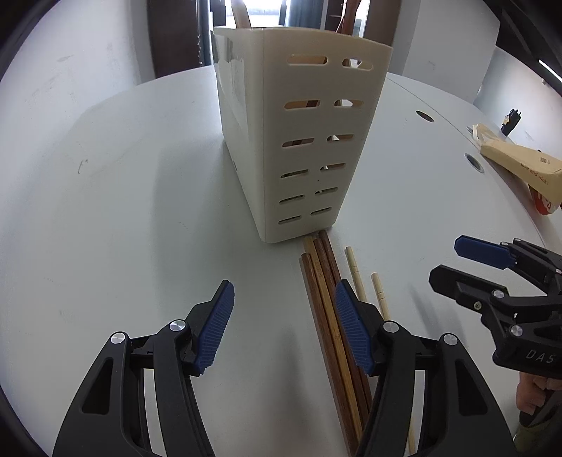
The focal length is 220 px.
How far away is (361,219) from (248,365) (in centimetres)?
17.6

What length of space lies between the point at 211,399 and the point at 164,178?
241 millimetres

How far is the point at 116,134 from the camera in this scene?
0.29 meters

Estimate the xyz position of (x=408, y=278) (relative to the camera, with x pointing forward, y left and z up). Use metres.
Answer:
(0.185, -0.124, -0.046)

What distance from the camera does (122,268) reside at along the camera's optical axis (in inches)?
6.59

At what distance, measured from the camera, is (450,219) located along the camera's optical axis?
9.19 inches

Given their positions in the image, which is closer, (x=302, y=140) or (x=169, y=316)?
(x=302, y=140)

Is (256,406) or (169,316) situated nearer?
(256,406)

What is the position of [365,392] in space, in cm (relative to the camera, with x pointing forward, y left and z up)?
(12.6, -6.4, -12.6)

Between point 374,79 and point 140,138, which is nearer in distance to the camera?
point 374,79

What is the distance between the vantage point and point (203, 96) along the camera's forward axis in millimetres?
366

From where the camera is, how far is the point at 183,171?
9.47 inches

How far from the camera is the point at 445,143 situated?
0.36 meters

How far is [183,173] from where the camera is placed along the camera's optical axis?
0.24 m

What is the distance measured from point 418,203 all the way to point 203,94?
1.485 ft

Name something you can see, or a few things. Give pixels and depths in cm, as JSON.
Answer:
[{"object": "cream slotted utensil holder", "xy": [301, 140], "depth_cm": 11.6}, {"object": "white table", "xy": [106, 175], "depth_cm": 23.2}]

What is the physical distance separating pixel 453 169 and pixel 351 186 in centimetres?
26.0

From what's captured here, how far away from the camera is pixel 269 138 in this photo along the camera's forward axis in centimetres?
10.5
